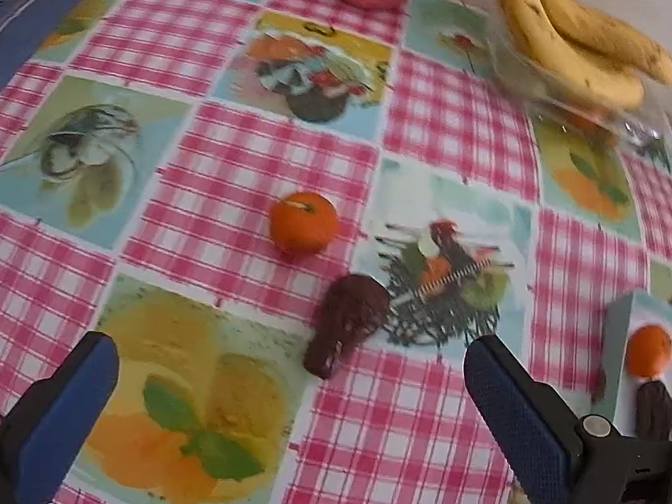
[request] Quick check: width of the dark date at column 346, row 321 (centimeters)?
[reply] 2.9 centimeters
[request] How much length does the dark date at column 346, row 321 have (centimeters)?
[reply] 5.5 centimeters
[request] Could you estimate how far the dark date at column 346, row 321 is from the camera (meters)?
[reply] 0.193 meters
